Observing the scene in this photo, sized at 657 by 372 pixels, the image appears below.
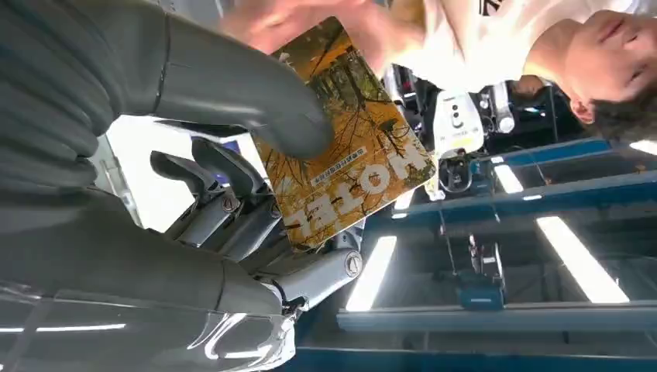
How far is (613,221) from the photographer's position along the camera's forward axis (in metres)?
3.269

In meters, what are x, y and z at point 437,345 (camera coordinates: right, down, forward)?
(0.739, 1.069, 2.275)

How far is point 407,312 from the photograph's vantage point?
7.721 ft

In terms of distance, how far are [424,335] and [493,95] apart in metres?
1.649

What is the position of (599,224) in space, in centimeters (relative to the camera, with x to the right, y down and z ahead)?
(267.4, 35.4, 328.4)

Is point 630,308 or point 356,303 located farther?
point 356,303

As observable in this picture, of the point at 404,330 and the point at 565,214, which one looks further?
the point at 565,214

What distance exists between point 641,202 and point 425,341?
9.273ft

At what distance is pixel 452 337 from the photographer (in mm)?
2257

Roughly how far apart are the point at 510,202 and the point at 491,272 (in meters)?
2.007

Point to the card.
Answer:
[349, 146]

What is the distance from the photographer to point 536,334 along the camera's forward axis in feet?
6.835

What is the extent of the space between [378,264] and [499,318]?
1369 millimetres

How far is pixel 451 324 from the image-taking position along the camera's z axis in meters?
2.234

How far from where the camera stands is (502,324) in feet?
6.973

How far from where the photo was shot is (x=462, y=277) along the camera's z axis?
2.083m

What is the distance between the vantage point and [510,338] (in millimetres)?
2131
